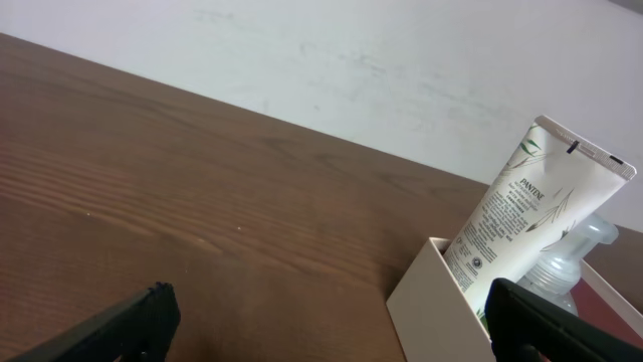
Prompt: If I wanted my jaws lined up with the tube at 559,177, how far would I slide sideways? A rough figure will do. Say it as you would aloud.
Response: fifteen centimetres right

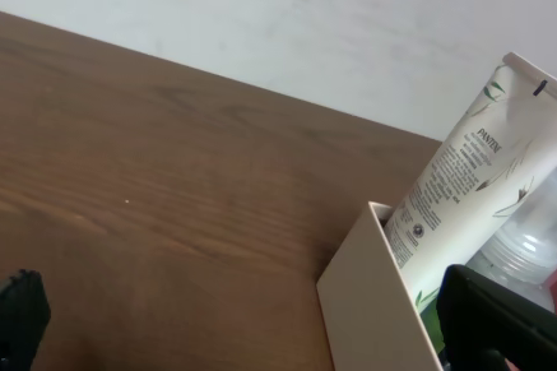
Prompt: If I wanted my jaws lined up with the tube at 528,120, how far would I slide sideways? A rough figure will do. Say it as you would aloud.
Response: fifteen centimetres right

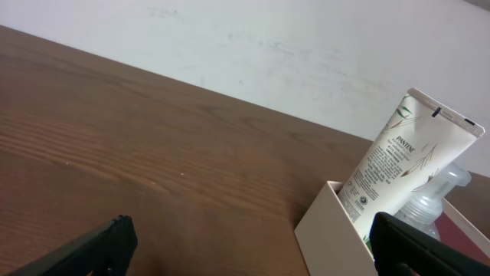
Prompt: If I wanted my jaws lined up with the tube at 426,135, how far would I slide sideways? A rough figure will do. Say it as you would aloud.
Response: fifteen centimetres right

